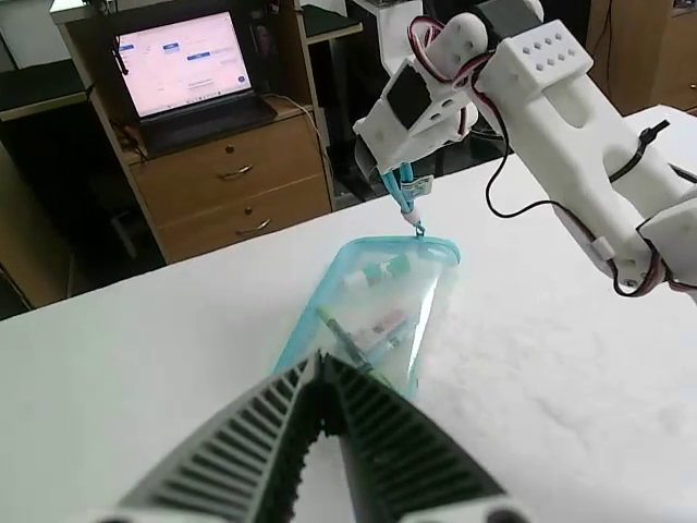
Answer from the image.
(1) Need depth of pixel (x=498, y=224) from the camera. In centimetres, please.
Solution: 57.0 cm
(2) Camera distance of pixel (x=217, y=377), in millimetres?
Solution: 452 mm
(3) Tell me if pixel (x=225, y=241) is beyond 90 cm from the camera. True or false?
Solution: True
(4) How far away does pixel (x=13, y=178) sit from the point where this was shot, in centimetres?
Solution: 140.2 cm
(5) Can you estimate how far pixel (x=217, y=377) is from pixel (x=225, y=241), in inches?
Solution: 42.4 in
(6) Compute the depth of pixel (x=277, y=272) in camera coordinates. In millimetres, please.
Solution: 568 mm
